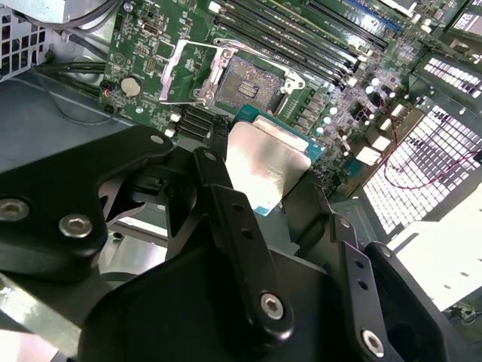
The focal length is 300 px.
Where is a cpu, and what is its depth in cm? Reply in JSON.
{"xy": [263, 170], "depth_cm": 14.8}
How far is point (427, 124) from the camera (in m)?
0.285
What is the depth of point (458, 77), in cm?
24.2
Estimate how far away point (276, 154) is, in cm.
14.3
